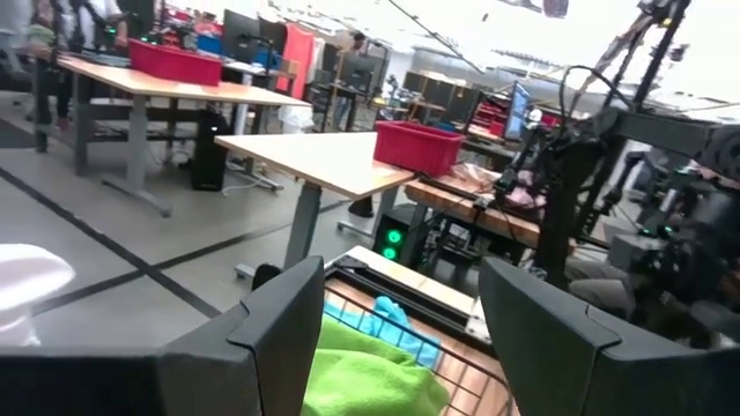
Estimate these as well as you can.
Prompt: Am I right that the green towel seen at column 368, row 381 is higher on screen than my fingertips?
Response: No.

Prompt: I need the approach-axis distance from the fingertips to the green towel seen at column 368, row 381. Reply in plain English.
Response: Measured along the approach axis, the fingertips are short of the green towel seen at column 368, row 381 by 19.7 cm.

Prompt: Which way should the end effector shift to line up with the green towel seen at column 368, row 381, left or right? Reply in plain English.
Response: In this image, the green towel seen at column 368, row 381 sits on the gripper's left.

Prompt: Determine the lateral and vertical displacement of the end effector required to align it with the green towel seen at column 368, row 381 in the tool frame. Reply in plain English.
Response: To line the gripper up with the green towel seen at column 368, row 381 in its own frame, it should move 1.5 cm to the left and 23.3 cm down.

